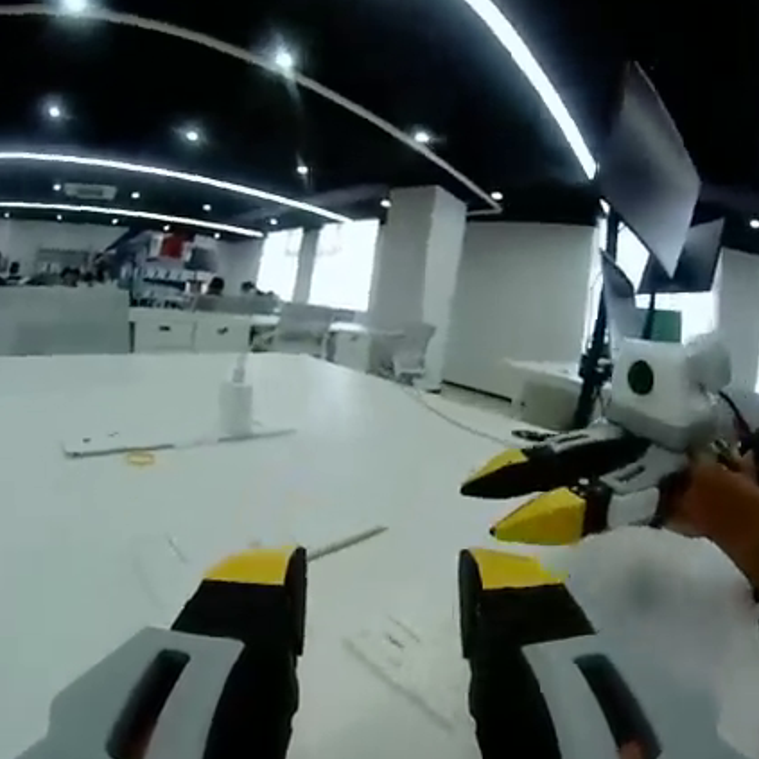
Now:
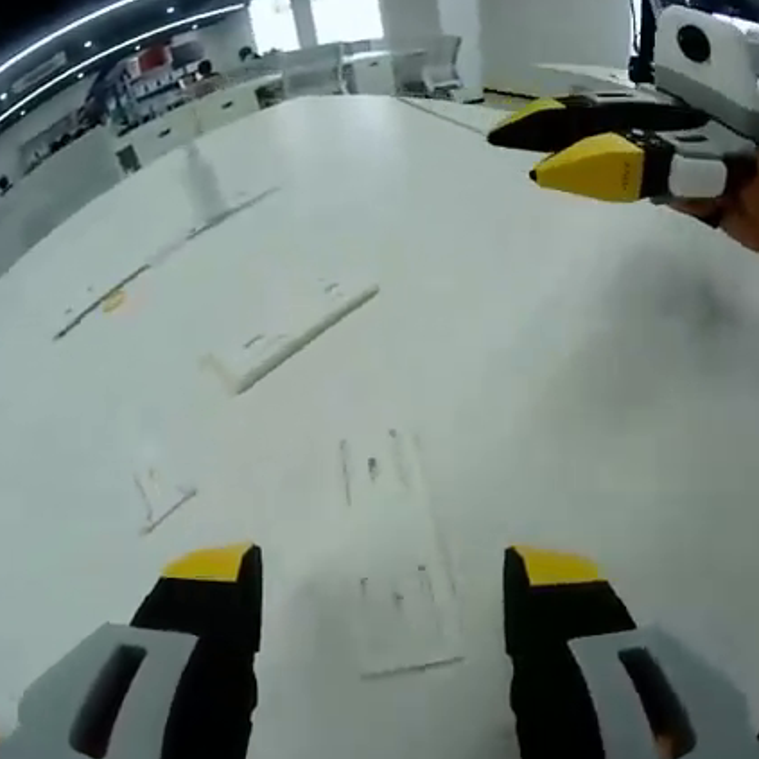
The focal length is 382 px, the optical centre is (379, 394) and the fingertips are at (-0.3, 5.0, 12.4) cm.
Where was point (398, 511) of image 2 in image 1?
[409, 675]
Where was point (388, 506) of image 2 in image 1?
[401, 670]
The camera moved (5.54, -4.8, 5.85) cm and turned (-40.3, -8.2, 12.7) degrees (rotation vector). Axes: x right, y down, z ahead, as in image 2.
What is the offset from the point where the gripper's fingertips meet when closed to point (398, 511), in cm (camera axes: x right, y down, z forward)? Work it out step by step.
Match in image 1: (409, 675)
Lens distortion: too large to triangulate
Depth by eye ≈ 16.0 cm
Right of the camera ≈ 0.8 cm
Down from the camera ≈ 5.1 cm
Offset = (right, down, depth) - fingertips = (0.8, 5.1, 16.0) - (-0.3, 5.0, 12.4) = (1.1, 0.1, 3.6) cm
If I closed now, would that point be between the fingertips? no
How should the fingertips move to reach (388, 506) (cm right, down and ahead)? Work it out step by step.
Match in image 1: (401, 670)
Lens distortion: too large to triangulate
Depth by eye ≈ 16.2 cm
Right of the camera ≈ 0.4 cm
Down from the camera ≈ 4.9 cm
Offset = (right, down, depth) - fingertips = (0.4, 4.9, 16.2) - (-0.3, 5.0, 12.4) = (0.7, -0.1, 3.8) cm
If I closed now, would that point be between the fingertips? no
